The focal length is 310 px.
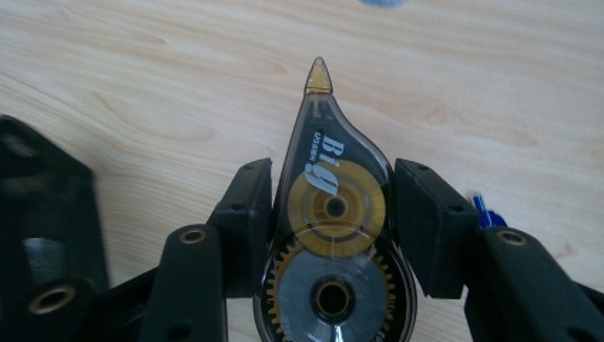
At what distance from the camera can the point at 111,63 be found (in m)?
0.229

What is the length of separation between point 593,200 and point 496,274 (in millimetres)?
164

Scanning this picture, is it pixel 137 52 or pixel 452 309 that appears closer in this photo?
pixel 452 309

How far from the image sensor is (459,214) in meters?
0.071

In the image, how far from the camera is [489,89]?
199 millimetres

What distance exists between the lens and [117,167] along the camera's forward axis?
194 mm

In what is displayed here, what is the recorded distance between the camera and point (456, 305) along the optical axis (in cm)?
15.2

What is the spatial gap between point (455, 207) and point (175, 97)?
0.639 feet

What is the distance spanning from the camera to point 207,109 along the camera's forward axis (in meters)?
0.207

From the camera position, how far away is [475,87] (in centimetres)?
20.1

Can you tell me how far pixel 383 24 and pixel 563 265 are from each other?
0.186 meters

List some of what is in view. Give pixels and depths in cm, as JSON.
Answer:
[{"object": "wooden table", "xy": [141, 86], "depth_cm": 21.9}, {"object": "correction tape dispenser", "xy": [332, 214], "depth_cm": 8.9}]

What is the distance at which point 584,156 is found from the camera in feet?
0.583

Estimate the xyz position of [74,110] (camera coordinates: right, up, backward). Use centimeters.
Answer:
(-15.8, 4.2, -21.4)

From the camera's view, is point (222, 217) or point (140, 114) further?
point (140, 114)

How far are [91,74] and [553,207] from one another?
31.1 cm

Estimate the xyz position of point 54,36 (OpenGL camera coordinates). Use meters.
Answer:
(-0.196, 0.107, -0.244)

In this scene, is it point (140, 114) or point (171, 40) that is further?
point (171, 40)
